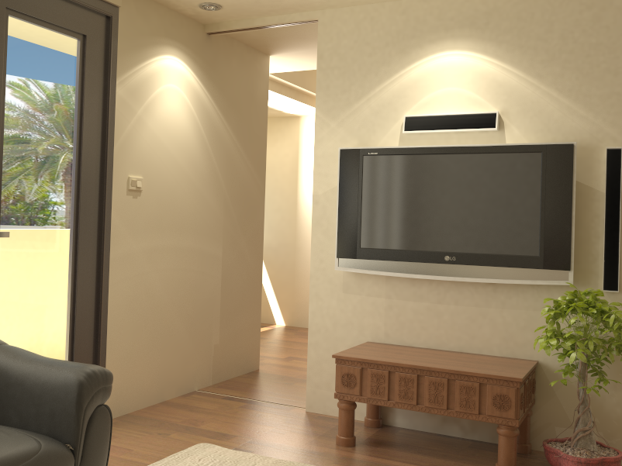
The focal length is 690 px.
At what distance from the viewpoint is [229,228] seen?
5225mm

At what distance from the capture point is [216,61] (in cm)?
499

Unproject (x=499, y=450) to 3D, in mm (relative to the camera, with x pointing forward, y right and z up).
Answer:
(3437, 931, -1074)

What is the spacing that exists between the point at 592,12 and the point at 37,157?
308cm

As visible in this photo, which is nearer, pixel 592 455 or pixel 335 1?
pixel 592 455

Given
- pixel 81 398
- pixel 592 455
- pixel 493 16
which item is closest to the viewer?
pixel 81 398

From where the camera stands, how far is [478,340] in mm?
3980

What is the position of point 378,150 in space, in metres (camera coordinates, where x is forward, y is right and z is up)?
(4.13, 0.40, 0.50)

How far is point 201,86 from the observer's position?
4.83 m

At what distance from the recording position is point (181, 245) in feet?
15.4

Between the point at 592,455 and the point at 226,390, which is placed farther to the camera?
the point at 226,390

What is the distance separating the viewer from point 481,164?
12.7ft

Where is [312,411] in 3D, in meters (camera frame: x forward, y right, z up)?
(4.45, 0.01, -1.14)

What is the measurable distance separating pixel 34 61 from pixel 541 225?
2836 mm

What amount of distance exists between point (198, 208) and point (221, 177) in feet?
1.18

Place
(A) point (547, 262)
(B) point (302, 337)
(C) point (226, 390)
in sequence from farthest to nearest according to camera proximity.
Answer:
(B) point (302, 337), (C) point (226, 390), (A) point (547, 262)

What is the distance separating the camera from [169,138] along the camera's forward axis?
453 centimetres

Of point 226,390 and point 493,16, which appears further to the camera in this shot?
point 226,390

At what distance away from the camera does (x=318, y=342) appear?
14.5 ft

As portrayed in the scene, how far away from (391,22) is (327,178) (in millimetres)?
1047

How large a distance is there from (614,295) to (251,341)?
9.47ft

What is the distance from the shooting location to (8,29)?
135 inches

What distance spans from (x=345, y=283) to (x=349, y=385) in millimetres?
782
